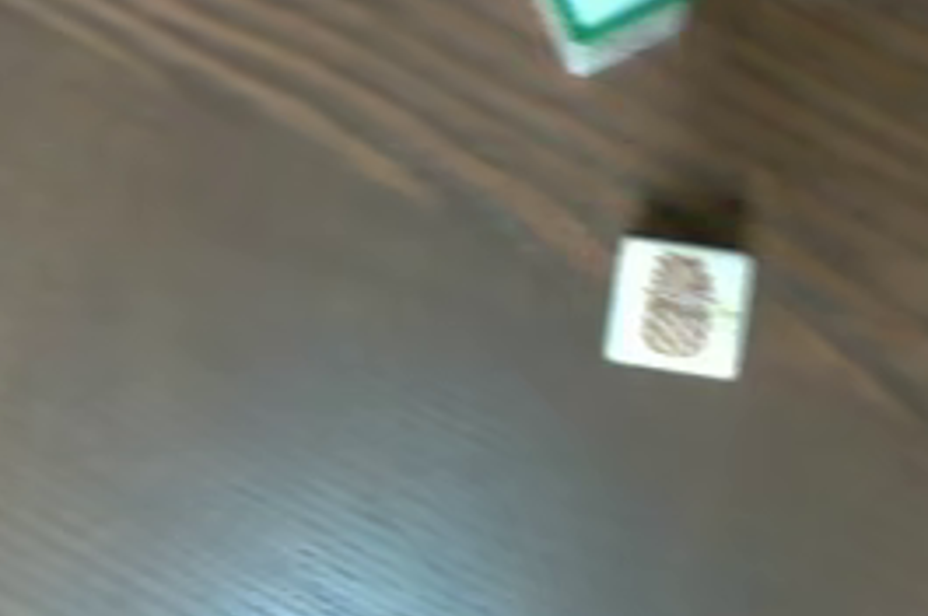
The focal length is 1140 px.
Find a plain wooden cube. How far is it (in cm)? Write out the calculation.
Position in the image: (677, 313)
Edges: (611, 298), (746, 318)
Size in the image = √((746 − 611)² + (318 − 298)²) = 136 px
Physical size ≈ 3.2 cm
Distance = focal length × physical size / size in the image = 1140 × 3.2 / 136 = 26.8 cm
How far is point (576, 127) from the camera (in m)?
0.30
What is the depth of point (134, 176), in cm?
30.6
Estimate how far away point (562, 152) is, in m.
0.30
